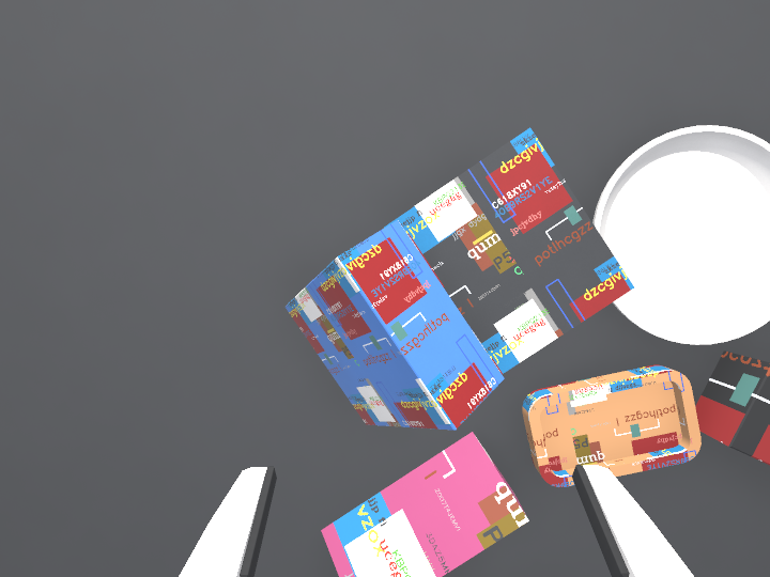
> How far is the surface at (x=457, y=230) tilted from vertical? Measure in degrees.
90°
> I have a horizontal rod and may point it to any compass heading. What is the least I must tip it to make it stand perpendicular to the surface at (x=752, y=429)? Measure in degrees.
90°
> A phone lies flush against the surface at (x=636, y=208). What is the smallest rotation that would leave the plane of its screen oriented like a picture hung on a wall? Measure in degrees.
90°
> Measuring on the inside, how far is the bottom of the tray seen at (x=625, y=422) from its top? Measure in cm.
0.8 centimeters
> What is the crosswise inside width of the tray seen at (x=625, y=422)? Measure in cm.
4.8 centimeters
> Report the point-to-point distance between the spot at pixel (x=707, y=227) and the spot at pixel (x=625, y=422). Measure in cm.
13.9 centimeters
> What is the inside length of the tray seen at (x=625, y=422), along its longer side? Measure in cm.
9.2 centimeters
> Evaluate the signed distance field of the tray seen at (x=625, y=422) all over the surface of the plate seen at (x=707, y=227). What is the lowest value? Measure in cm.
1.8 centimeters
